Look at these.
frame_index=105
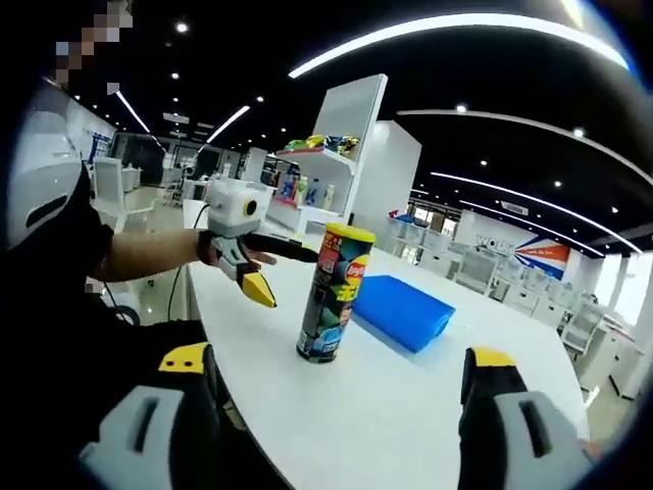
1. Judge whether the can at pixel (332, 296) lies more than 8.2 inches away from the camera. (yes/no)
yes
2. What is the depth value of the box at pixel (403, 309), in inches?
15.8
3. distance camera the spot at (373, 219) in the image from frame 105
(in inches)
127.2
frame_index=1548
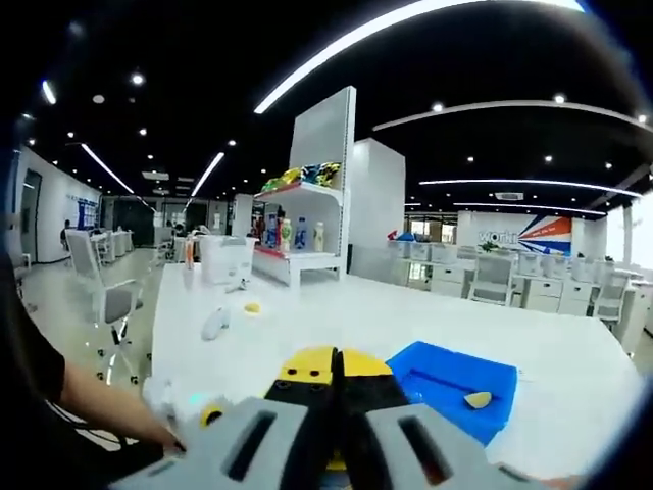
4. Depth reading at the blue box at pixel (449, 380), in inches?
12.8
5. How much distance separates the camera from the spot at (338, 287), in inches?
44.5
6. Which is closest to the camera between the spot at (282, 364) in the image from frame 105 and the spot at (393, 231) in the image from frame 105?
spot at (282, 364) in the image from frame 105
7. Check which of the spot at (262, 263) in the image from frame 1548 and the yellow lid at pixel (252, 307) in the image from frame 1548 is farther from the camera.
spot at (262, 263) in the image from frame 1548
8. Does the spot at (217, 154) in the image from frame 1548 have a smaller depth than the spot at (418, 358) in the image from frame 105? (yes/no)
no
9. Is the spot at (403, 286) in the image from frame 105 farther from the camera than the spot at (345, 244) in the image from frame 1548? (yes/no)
no
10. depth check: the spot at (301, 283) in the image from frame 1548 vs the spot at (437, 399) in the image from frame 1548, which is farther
spot at (301, 283) in the image from frame 1548
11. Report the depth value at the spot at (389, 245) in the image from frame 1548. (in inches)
113.9
